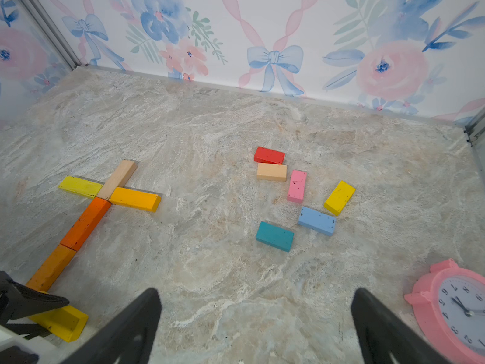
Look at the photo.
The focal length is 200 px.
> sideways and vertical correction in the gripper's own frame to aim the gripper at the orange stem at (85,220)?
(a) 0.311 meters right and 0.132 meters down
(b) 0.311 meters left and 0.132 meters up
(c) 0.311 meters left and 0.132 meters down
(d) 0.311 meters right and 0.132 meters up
(c)
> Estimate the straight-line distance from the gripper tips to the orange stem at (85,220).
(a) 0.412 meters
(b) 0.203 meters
(a)
